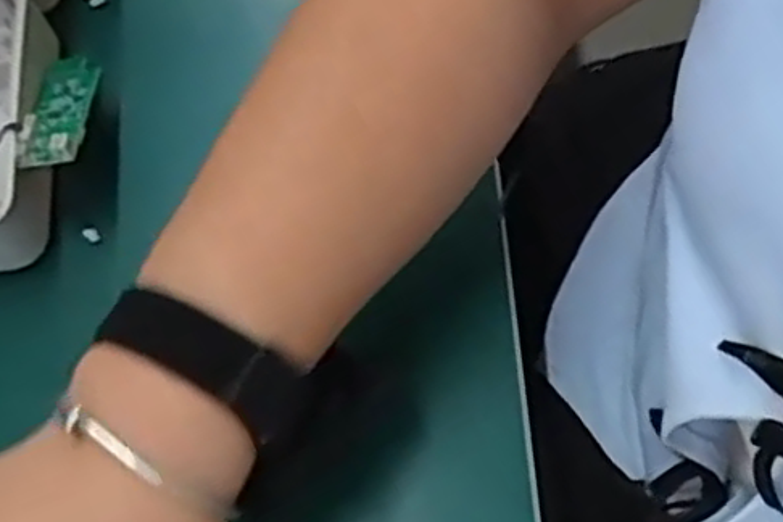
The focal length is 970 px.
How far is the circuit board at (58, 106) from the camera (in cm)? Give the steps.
Edge pixels: (74, 56), (43, 168)
Actual size ≈ 5.0 cm
Size in pixels = √((74 - 43)² + (168 - 56)²) = 116 px
Depth = focal length × actual size / size in pixels = 970 × 5.0 / 116 = 41.8 cm
